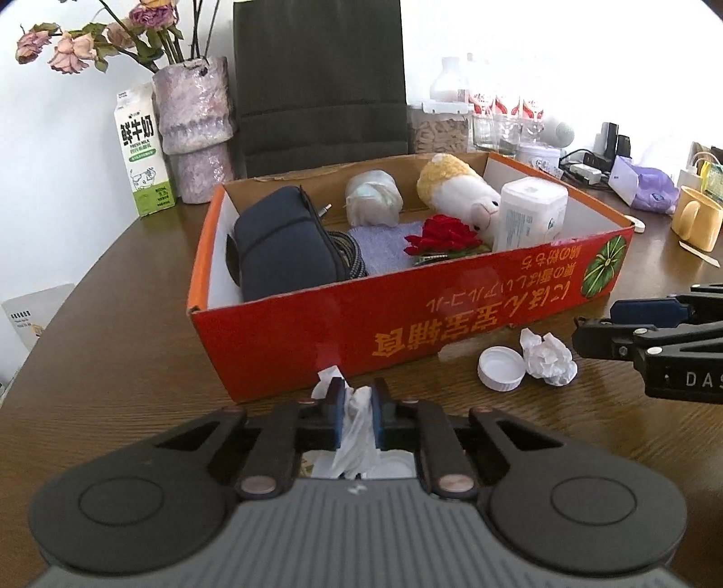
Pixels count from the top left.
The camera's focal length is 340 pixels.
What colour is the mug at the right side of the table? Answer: Yellowish tan
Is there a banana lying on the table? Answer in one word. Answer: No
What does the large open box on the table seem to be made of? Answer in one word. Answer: Cardboard
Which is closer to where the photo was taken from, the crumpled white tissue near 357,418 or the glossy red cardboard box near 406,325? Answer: The crumpled white tissue
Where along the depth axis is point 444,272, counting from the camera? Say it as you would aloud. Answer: Seventeen centimetres
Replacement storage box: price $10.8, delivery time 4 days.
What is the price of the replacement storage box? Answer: $10.8
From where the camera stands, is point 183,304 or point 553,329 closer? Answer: Point 553,329
